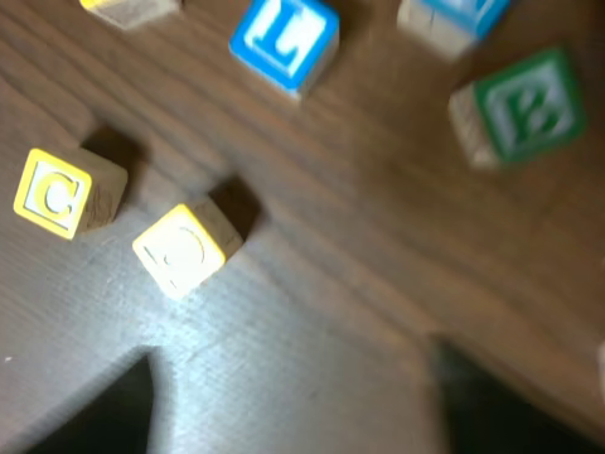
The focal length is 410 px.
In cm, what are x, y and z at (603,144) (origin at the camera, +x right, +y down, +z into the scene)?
(12.2, -3.3, 17.0)

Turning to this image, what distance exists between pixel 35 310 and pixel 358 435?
0.179 meters

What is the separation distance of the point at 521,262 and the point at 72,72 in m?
0.220

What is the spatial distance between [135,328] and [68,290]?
40 mm

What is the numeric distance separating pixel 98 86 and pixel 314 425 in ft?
0.636

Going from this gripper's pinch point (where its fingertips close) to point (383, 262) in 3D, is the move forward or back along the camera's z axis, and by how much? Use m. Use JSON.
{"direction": "forward", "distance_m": 0.092}

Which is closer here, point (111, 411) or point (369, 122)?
point (111, 411)

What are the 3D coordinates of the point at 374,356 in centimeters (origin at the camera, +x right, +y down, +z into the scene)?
(3.4, 6.1, 19.5)

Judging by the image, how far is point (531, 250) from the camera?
0.590 feet

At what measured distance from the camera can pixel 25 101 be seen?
0.188 m

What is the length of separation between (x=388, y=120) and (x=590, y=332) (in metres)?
0.128

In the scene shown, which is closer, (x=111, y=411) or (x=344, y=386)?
(x=111, y=411)

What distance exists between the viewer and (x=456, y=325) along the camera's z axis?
0.189 m

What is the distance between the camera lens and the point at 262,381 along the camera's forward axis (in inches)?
8.01

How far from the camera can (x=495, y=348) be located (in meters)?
0.189

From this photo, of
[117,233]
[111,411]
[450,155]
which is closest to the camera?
[111,411]

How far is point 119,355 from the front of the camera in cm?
20.9

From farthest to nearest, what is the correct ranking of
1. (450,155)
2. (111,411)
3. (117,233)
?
(117,233) → (450,155) → (111,411)

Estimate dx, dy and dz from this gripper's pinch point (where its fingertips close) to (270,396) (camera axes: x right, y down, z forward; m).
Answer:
(-0.012, 0.051, 0.110)

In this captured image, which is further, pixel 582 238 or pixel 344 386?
pixel 344 386

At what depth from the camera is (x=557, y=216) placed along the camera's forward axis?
17.6cm

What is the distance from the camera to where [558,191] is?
174 mm

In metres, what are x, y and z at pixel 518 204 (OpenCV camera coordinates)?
(0.091, -0.009, 0.177)

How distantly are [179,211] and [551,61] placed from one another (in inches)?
5.57

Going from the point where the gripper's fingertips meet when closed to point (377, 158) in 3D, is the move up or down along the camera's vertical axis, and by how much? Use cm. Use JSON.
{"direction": "up", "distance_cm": 6.4}

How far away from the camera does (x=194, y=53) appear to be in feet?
0.581

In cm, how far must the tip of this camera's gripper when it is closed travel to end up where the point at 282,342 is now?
10.6
